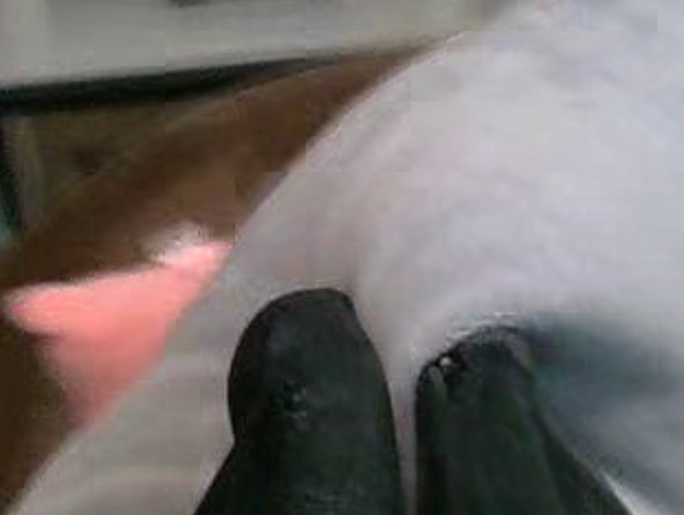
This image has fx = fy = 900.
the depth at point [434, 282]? Roughly 3 in.
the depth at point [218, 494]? Roughly 3 in.
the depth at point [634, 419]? Roughly 4 in.
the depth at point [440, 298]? Roughly 3 in.
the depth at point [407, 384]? Roughly 3 in.
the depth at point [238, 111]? Roughly 26 in.
